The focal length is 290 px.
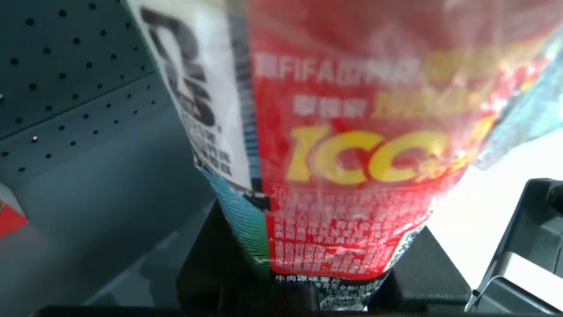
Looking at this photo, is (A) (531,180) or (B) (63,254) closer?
(B) (63,254)

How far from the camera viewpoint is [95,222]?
0.272 meters

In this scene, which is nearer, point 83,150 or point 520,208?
point 83,150

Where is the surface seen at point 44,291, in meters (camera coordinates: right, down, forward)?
(-0.193, 0.105, 0.231)

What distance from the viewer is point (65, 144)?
30.0 cm

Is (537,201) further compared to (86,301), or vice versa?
(537,201)

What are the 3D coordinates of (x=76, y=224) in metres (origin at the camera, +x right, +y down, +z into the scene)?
(-0.192, 0.060, 0.268)

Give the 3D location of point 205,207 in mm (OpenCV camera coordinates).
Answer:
(-79, 48, 299)

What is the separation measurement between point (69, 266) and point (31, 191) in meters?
0.095

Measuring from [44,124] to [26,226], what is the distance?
97 millimetres

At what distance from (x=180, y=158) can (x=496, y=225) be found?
0.522 meters

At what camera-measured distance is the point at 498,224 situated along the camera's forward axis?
1.606 ft

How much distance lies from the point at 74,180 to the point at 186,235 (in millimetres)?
134

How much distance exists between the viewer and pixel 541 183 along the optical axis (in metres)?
0.494

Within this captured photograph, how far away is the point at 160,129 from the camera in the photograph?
35.2 cm

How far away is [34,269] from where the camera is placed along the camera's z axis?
23.9cm

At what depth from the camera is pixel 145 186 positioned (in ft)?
0.999

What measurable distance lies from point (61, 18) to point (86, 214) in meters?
0.177

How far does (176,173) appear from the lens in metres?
0.320

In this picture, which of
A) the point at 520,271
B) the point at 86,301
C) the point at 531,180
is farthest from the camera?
the point at 531,180

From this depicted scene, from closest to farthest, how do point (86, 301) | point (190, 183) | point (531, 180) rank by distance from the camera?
point (86, 301) → point (190, 183) → point (531, 180)

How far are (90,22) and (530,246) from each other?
0.625 m

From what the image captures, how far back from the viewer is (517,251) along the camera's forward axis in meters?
0.423
